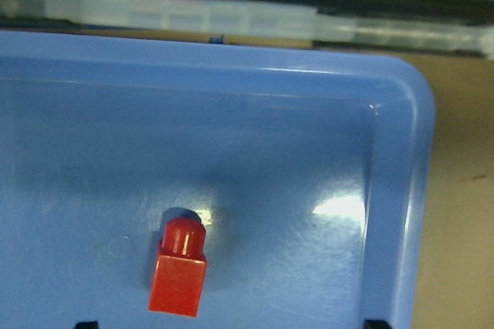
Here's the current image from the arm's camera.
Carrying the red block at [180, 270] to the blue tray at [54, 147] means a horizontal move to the left in the frame.
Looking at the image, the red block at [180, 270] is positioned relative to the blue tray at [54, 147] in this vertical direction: down.
